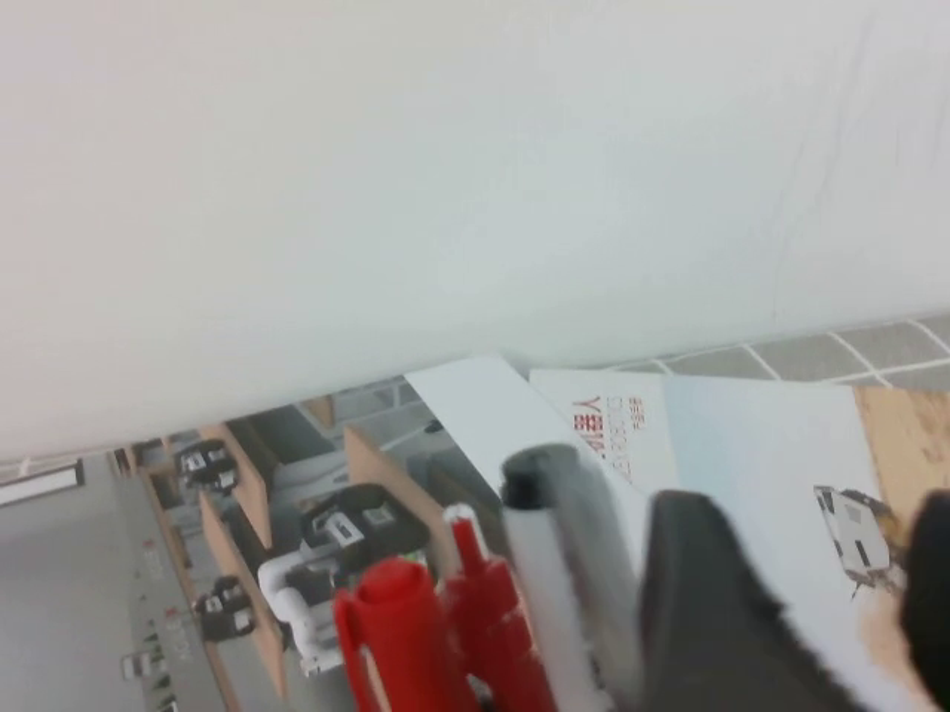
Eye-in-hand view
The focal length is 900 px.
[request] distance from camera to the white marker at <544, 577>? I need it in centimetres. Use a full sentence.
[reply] From where the picture was taken, the white marker at <544, 577> is about 15.5 centimeters away.
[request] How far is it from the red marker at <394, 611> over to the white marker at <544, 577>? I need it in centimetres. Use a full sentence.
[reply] As the crow flies, the red marker at <394, 611> to the white marker at <544, 577> is 2.8 centimeters.
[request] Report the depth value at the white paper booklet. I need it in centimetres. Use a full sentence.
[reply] The white paper booklet has a depth from the camera of 35.5 centimeters.
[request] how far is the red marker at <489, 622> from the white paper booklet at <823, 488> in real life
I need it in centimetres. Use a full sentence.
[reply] A string stretched from the white paper booklet at <823, 488> to the red marker at <489, 622> would measure 23.8 centimeters.
